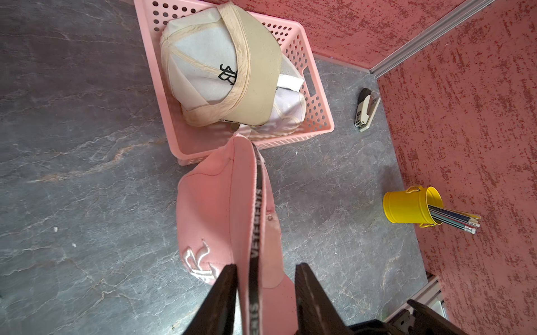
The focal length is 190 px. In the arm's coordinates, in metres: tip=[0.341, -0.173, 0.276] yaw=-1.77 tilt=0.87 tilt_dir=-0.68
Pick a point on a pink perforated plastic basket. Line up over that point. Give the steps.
Pink perforated plastic basket: pixel (317, 110)
Going straight down, the gripper lands at: (192, 238)
Offset right in the image ≈ 0.248 m
Offset up in the image ≈ 0.264 m
Image right, in the arm's axes = (cos(yaw), sin(yaw)) = (cos(-1.77), sin(-1.77)) = (-0.198, -0.980)
Image up, in the arm's axes = (-sin(yaw), cos(yaw)) = (0.980, -0.198)
Move = offset right * image right + offset up * image up = 0.248 * (-0.198, -0.980) + 0.264 * (0.980, -0.198) = (0.210, -0.295) m
New position = tip + move = (0.341, -0.173) + (0.210, -0.295) = (0.551, -0.468) m
Length of the move = sqrt(0.210^2 + (-0.295)^2) = 0.362 m
Lined up already (within 0.02 m)? 0.362 >= 0.02, so no
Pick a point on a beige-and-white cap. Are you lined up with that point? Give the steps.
Beige-and-white cap: pixel (249, 58)
Going straight down, the gripper lands at: (192, 238)
Offset right in the image ≈ 0.066 m
Offset up in the image ≈ 0.315 m
Image right, in the arm's axes = (cos(yaw), sin(yaw)) = (cos(-1.77), sin(-1.77)) = (-0.198, -0.980)
Image up, in the arm's axes = (-sin(yaw), cos(yaw)) = (0.980, -0.198)
Move = offset right * image right + offset up * image up = 0.066 * (-0.198, -0.980) + 0.315 * (0.980, -0.198) = (0.296, -0.127) m
New position = tip + move = (0.341, -0.173) + (0.296, -0.127) = (0.637, -0.300) m
Length of the move = sqrt(0.296^2 + (-0.127)^2) = 0.322 m
Lined up (within 0.02 m)? 0.322 >= 0.02, so no
